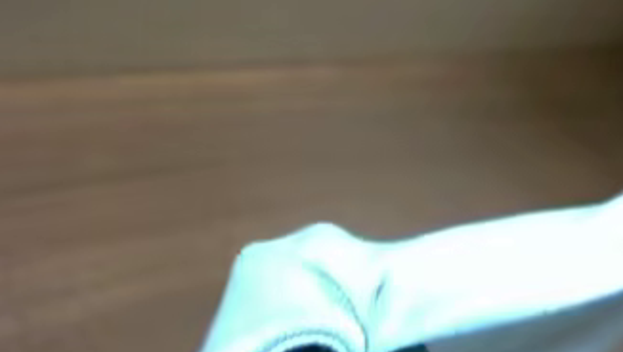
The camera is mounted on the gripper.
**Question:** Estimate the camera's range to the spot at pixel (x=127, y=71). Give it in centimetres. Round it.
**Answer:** 47 centimetres.

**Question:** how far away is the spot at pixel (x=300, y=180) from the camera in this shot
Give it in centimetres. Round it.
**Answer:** 47 centimetres.

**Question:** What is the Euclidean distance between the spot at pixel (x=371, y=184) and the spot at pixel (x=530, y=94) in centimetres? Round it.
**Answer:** 26 centimetres.

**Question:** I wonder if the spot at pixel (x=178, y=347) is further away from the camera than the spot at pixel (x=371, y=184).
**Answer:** No.

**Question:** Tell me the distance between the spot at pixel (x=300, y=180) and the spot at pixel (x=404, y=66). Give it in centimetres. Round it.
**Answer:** 20 centimetres.

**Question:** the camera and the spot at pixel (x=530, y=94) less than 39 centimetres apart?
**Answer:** No.

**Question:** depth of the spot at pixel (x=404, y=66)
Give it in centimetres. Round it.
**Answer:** 60 centimetres.

